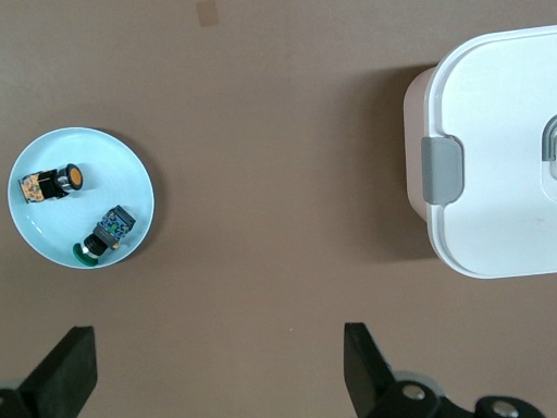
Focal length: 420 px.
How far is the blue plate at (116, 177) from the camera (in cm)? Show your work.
True span ≈ 18.5 cm
Edge pixels: (28, 145), (133, 250)
Span in the image = √((133 − 28)² + (250 − 145)²) = 148 px
Depth = focal length × true span ÷ span in the image = 420 × 18.5 ÷ 148 = 52.5 cm
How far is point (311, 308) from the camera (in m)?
0.58
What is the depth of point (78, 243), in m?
0.54
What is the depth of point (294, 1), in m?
0.51
